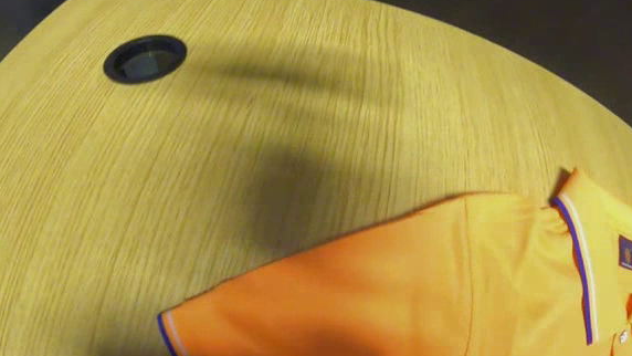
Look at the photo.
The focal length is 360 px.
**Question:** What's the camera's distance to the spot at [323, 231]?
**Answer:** 18.2 cm

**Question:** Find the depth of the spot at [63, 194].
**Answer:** 16.7 cm

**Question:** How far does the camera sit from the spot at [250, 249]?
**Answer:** 17.0 cm

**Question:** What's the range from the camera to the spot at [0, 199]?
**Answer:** 15.7 cm

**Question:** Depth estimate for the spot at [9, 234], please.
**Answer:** 14.7 cm

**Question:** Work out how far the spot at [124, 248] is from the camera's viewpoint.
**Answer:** 15.7 cm

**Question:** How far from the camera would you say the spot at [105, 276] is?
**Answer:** 14.8 cm

